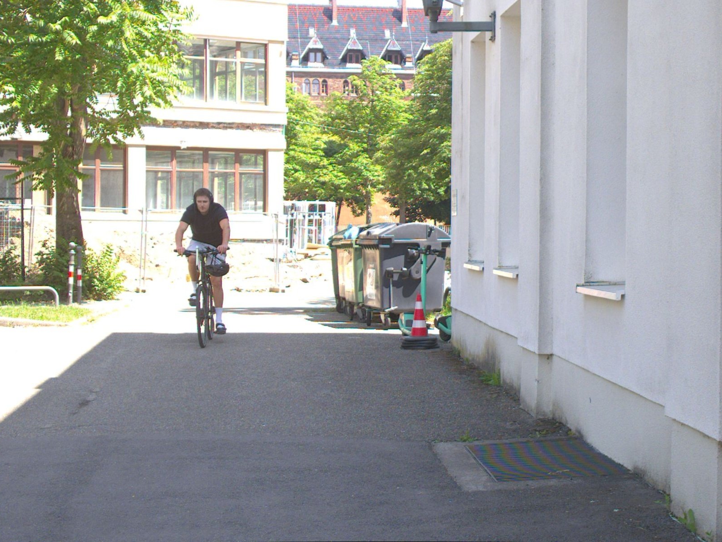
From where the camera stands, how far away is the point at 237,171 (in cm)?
5939

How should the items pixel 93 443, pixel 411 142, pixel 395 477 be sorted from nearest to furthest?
pixel 395 477, pixel 93 443, pixel 411 142

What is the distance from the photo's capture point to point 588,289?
33.0ft

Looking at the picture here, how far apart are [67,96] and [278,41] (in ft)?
113

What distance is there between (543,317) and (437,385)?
2721 mm

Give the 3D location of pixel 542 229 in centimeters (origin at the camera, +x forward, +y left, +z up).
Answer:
(1143, -135, 31)

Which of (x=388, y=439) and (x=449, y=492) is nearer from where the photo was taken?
(x=449, y=492)

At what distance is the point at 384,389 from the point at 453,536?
6.25 metres

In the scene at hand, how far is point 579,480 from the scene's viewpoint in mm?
8916

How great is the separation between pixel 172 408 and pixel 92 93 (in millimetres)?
17776

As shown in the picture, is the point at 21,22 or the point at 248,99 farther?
the point at 248,99

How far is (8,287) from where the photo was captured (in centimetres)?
2360

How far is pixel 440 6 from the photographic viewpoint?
1383 cm

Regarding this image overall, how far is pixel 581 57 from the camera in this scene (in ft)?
34.6

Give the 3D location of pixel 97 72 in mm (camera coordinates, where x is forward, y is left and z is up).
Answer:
(26192, 4451, 3334)

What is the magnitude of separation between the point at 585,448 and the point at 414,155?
60833 millimetres

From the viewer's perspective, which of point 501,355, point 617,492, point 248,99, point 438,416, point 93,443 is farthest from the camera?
point 248,99

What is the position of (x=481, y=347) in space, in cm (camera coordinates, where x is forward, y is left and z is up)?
(1584, -123, -78)

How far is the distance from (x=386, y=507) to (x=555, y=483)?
114cm

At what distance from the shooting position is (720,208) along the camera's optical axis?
6.82m

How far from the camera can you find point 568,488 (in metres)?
8.55

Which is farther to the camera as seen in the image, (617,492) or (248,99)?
(248,99)

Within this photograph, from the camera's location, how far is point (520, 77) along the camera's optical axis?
1372 centimetres
